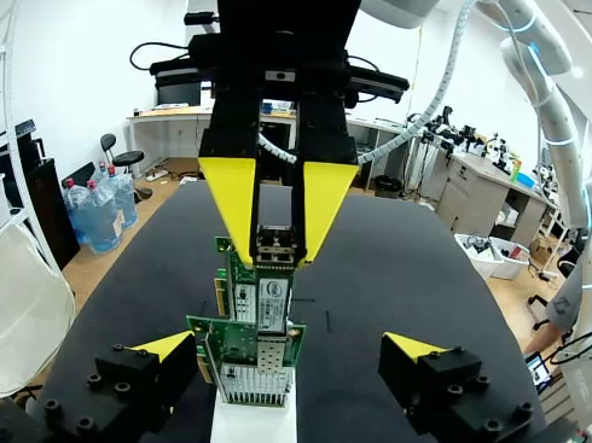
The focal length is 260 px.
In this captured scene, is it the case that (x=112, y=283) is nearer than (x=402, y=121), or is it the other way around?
(x=112, y=283)

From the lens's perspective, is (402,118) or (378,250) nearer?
(378,250)

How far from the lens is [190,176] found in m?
2.567

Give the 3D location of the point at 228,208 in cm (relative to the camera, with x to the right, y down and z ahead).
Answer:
(-3.1, -0.6, 11.4)

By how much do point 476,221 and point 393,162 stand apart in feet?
4.191

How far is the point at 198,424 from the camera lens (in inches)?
6.76

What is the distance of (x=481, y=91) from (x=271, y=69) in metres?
3.556

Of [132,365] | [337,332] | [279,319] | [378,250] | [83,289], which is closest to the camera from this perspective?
[132,365]

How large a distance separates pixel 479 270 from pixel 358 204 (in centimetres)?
157.6

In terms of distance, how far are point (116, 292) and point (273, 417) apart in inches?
10.84

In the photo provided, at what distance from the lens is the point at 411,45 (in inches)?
86.75

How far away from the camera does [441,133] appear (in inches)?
68.76

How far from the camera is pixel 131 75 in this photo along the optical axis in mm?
1944

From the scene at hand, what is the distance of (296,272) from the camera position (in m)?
0.383

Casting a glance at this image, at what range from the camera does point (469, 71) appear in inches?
85.81

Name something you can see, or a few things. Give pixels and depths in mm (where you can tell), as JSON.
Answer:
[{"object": "silver metal network port", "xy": [276, 245]}, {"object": "holder", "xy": [251, 436], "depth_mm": 166}]

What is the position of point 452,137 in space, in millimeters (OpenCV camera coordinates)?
(1280, -719, 1723)

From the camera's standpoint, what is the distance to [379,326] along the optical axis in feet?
1.001
